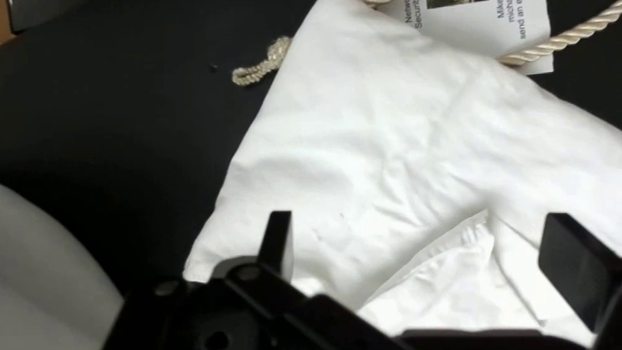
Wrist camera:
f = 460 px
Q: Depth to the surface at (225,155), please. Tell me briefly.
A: 37.5 centimeters or so.
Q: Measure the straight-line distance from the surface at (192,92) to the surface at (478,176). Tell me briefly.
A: Just about 23.3 centimeters.
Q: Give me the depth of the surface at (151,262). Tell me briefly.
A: About 38.2 centimeters from the camera.
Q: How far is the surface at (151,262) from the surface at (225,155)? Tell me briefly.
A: About 10.8 centimeters apart.
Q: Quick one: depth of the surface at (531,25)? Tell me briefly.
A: It's roughly 34.6 centimeters from the lens.
